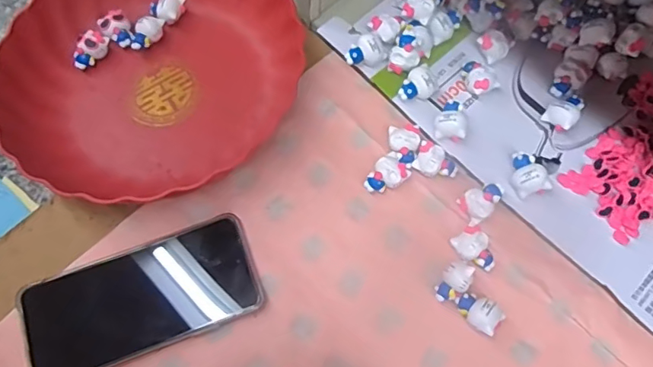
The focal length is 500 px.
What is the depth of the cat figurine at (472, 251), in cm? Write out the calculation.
Endpoints: (449, 242), (489, 242)
True size ≈ 3.0 cm
Size in pixels = 489 − 449 = 40 px
Distance from the camera = focal length × true size / size in pixels = 500 × 3.0 / 40 = 37.5 cm
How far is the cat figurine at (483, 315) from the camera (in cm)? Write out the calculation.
Endpoints: (457, 298), (497, 325)
True size ≈ 3.5 cm
Size in pixels = √((497 − 457)² + (325 − 298)²) = 48 px
Distance from the camera = focal length × true size / size in pixels = 500 × 3.5 / 48 = 36.5 cm
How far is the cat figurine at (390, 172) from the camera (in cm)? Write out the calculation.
Endpoints: (363, 186), (405, 157)
True size ≈ 4.1 cm
Size in pixels = √((405 − 363)² + (186 − 157)²) = 51 px
Distance from the camera = focal length × true size / size in pixels = 500 × 4.1 / 51 = 40.2 cm
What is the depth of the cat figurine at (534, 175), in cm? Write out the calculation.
Endpoints: (524, 152), (524, 199)
True size ≈ 3.6 cm
Size in pixels = 199 − 152 = 47 px
Distance from the camera = focal length × true size / size in pixels = 500 × 3.6 / 47 = 38.3 cm
